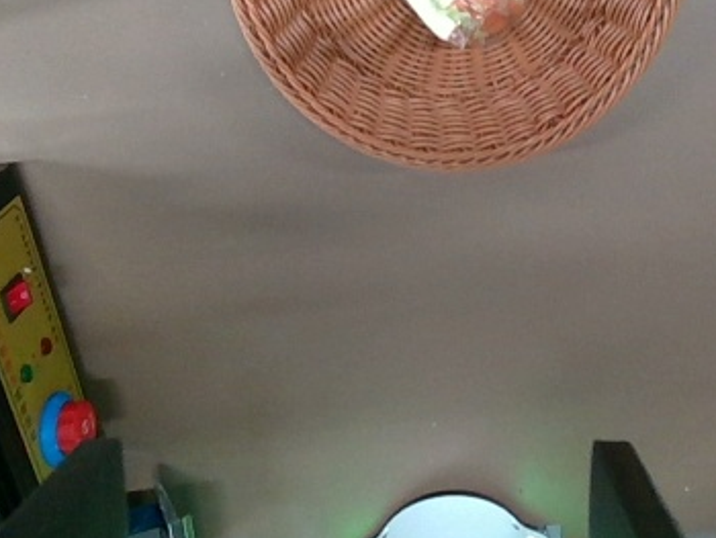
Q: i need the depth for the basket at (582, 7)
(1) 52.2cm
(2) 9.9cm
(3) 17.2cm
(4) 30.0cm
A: (1)
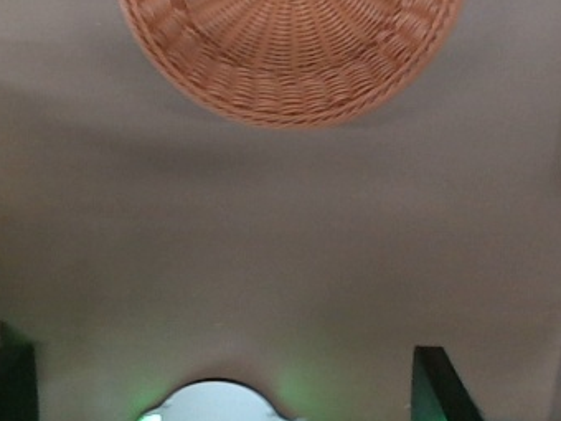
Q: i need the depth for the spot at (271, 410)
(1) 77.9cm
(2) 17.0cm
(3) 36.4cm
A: (1)
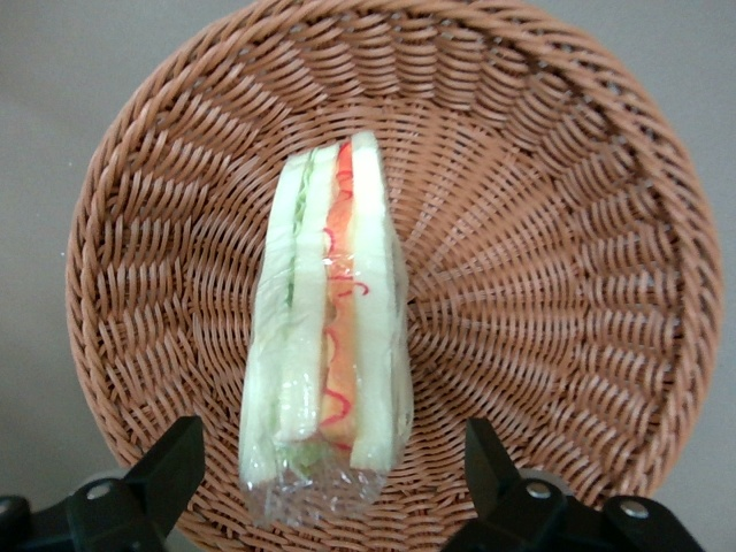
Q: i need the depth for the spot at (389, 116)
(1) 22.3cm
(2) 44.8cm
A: (1)
